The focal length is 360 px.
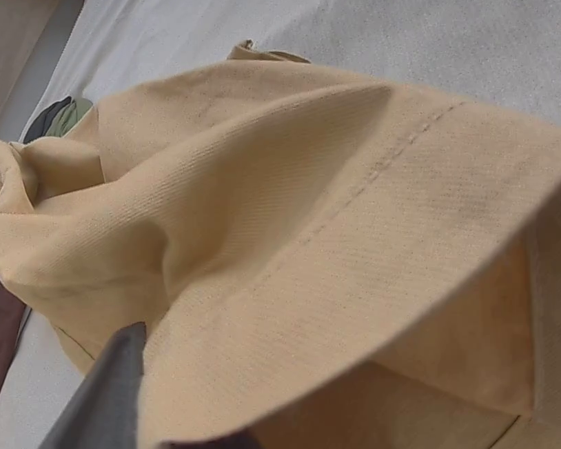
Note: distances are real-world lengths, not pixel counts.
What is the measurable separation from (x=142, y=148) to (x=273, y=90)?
7.2cm

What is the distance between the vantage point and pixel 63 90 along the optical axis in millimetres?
625

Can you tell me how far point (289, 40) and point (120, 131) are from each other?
4.80 inches

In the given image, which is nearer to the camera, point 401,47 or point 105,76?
point 401,47

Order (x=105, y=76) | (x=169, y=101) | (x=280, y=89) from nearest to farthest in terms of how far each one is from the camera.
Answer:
1. (x=280, y=89)
2. (x=169, y=101)
3. (x=105, y=76)

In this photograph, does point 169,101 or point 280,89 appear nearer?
point 280,89

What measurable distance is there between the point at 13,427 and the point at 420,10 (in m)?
0.492

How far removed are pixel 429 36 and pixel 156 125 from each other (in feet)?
0.457

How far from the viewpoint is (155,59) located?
1.143ft

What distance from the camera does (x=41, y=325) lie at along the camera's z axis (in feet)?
1.085

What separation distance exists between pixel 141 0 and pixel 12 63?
68.1 cm

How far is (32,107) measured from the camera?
85.5cm

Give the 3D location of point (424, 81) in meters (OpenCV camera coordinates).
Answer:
(0.065, -0.057, 0.151)

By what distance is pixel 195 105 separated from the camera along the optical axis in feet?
0.548

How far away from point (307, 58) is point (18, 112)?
3.347ft

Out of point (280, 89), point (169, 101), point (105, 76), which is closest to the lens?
point (280, 89)

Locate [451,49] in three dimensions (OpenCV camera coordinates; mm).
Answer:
(78, -69, 144)

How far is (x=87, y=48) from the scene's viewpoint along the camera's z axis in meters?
0.610

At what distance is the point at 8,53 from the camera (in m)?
0.779

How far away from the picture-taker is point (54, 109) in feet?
1.559

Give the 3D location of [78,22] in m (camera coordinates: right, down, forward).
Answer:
(-0.585, -0.609, 0.846)

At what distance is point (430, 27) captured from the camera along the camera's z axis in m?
0.152
